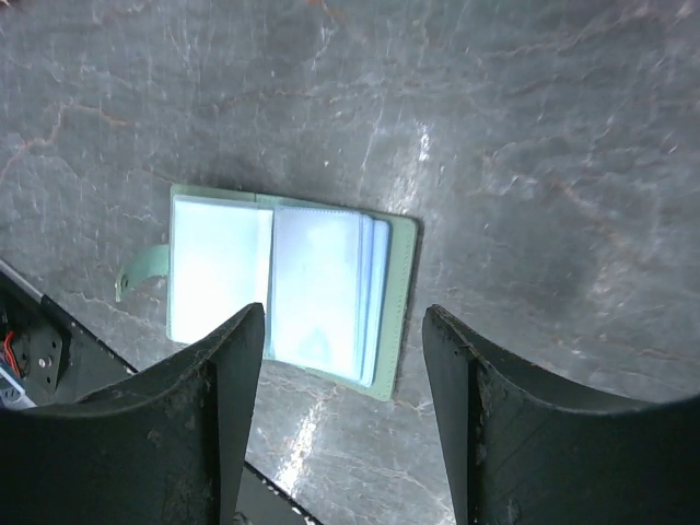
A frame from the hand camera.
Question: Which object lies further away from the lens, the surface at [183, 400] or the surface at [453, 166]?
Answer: surface at [453, 166]

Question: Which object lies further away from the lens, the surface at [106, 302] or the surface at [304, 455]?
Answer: surface at [106, 302]

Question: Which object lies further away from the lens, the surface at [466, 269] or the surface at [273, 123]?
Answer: surface at [273, 123]

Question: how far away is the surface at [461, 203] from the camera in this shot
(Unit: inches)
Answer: 8.3

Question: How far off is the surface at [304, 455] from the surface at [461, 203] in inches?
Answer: 7.5

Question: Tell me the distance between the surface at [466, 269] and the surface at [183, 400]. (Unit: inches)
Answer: 6.6

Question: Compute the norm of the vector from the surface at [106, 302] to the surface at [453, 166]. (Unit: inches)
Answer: 11.8

